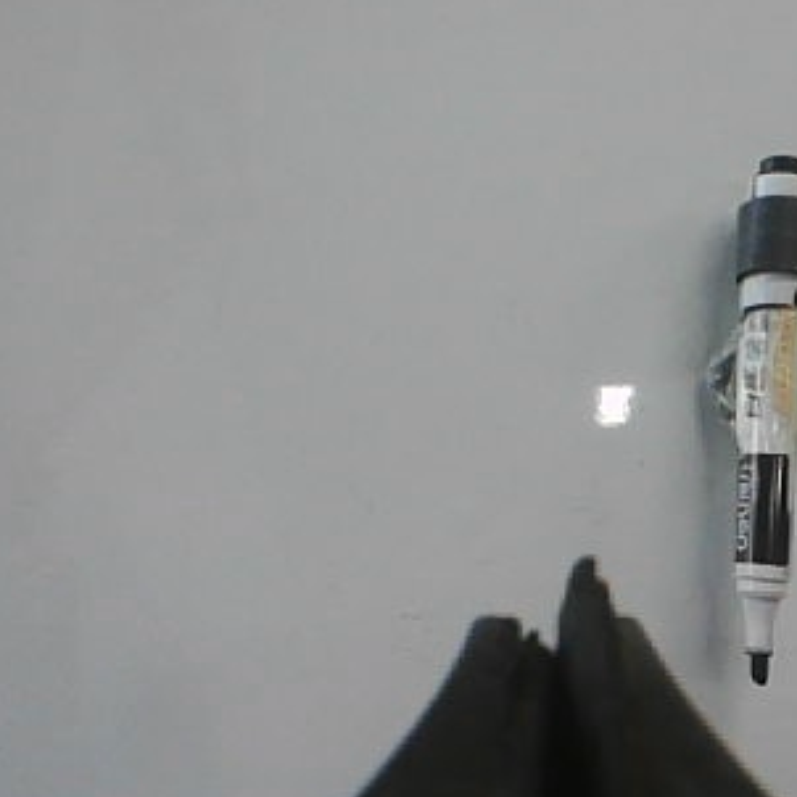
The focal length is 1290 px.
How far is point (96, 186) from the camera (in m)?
0.358
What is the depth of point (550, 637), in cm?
35.4
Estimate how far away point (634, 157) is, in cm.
36.4
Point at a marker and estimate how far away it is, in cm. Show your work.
Position in the image: (769, 423)
Edges: (767, 682), (782, 157)
Span in the image = √((782 - 767)² + (682 - 157)²) = 525 px
True span ≈ 13.5 cm
Depth = focal length × true span / span in the image = 1290 × 13.5 / 525 = 33.2 cm
